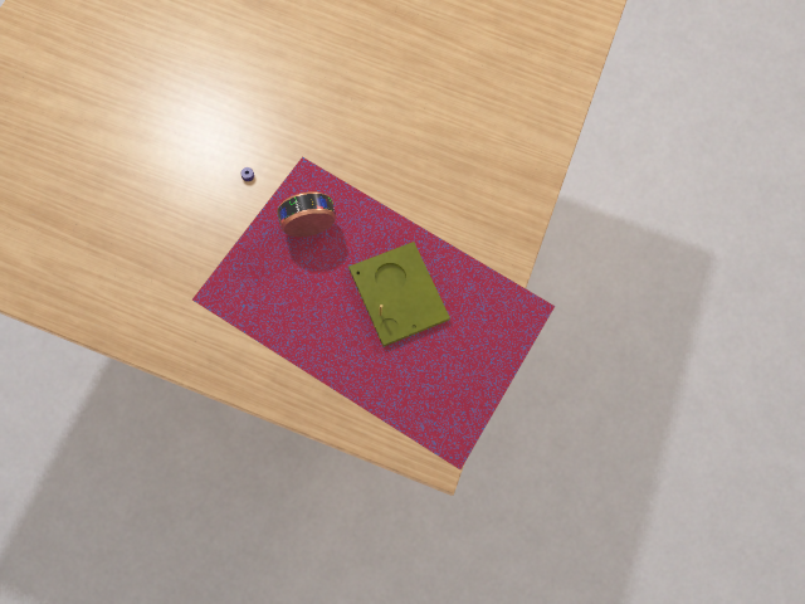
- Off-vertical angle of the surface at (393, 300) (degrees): 90
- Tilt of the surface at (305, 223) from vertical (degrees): 0
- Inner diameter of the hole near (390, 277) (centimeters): 5
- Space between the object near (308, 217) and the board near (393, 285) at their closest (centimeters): 7
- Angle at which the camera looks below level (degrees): 71
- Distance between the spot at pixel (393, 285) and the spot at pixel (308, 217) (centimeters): 16
